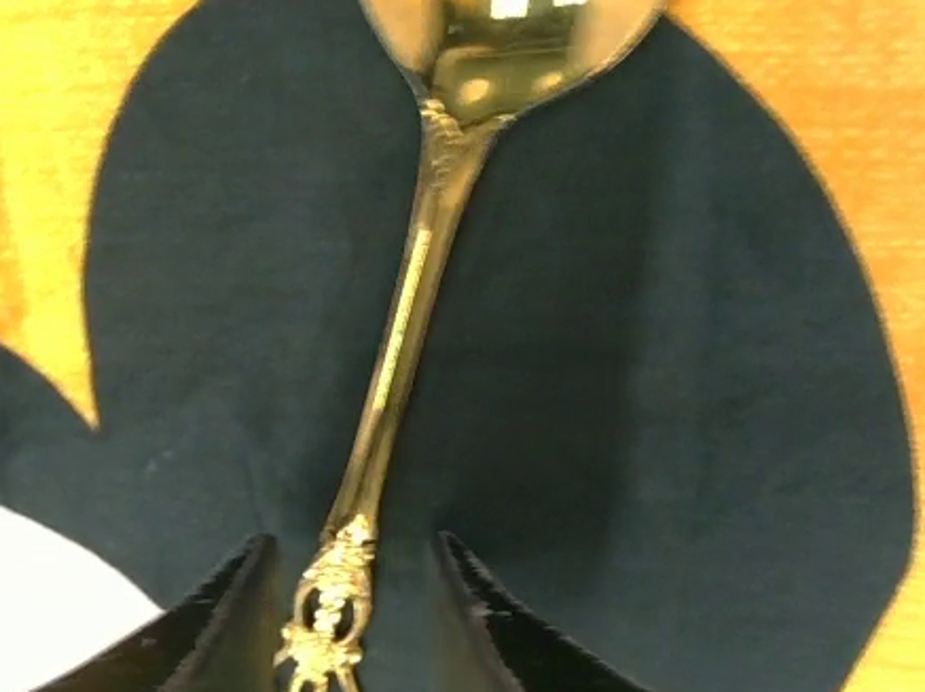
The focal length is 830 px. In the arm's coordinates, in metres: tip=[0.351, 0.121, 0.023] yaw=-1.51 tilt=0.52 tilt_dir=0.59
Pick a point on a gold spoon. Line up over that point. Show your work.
Gold spoon: at (494, 17)
Going straight down, the gripper lands at: (355, 540)
Gap right in the picture ≈ 0.020 m
Gap up in the picture ≈ 0.086 m
Picture right, in the arm's axes = (cos(yaw), sin(yaw)) = (cos(-1.51), sin(-1.51)) = (0.061, -0.998)
Picture up, in the arm's axes = (-sin(yaw), cos(yaw)) = (0.998, 0.061)
Move = gap right × picture right + gap up × picture up = 0.020 × (0.061, -0.998) + 0.086 × (0.998, 0.061) = (0.087, -0.015) m
Goal = tip + move = (0.351, 0.121) + (0.087, -0.015) = (0.438, 0.106) m
Length of the move = √(0.087² + (-0.015)²) = 0.088 m
Lined up before moving (within 0.02 m)? 0.088 ≥ 0.02, so no
